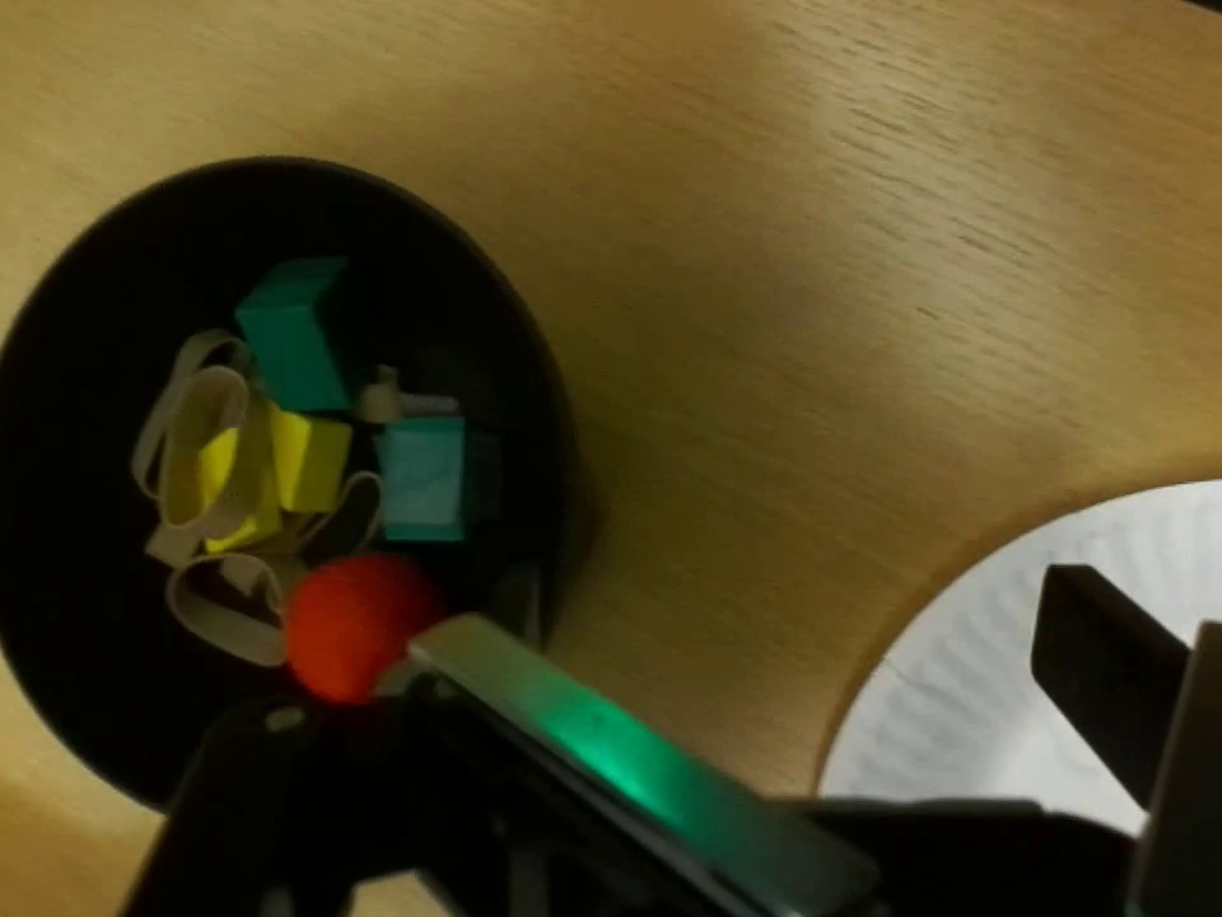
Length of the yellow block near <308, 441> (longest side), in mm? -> 28 millimetres
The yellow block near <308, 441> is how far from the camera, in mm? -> 270 millimetres
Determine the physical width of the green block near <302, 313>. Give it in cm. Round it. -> 3 centimetres
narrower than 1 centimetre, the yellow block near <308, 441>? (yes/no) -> No
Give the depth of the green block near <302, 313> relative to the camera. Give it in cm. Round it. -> 25 centimetres
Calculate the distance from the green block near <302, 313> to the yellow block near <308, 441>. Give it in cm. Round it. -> 4 centimetres
